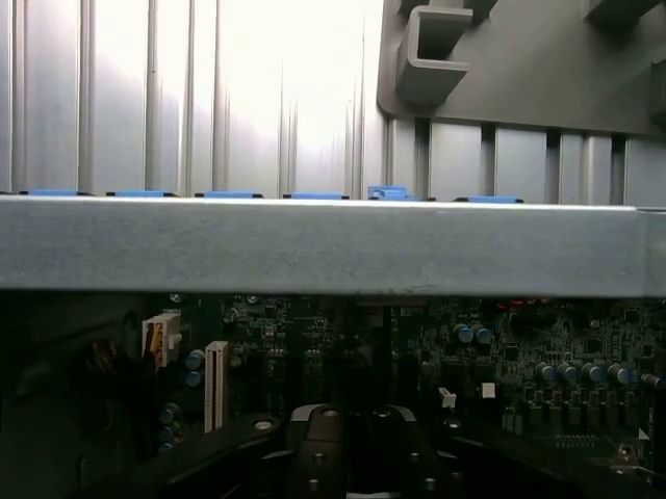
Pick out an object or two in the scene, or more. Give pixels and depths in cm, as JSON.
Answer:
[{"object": "motherboard", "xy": [521, 355], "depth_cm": 22.5}, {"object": "white slot connector", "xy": [215, 385], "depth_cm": 21.0}, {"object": "case wall", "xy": [314, 246], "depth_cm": 7.2}, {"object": "table", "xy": [209, 94], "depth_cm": 23.8}, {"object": "tray", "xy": [521, 61], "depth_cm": 23.6}]

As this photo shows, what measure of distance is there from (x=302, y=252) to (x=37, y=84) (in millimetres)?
254

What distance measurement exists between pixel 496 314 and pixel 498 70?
0.462 feet

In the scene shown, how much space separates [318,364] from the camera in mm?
223

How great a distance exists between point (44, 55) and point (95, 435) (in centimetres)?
21.4

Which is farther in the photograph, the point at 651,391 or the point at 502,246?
the point at 651,391

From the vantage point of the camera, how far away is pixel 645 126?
23.9cm

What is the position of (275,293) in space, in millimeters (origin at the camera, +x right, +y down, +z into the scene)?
(-10, 7, 73)

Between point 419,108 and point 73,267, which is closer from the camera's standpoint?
point 73,267

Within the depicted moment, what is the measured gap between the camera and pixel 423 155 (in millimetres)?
242

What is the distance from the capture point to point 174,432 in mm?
220

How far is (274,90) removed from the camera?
0.239 m

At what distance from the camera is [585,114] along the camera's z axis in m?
0.238

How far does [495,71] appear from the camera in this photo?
236 millimetres

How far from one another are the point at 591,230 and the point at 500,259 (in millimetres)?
18

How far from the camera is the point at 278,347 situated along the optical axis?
8.79 inches

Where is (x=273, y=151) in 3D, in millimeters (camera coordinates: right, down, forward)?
(-34, -60, 239)

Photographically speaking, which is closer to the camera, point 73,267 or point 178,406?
point 73,267
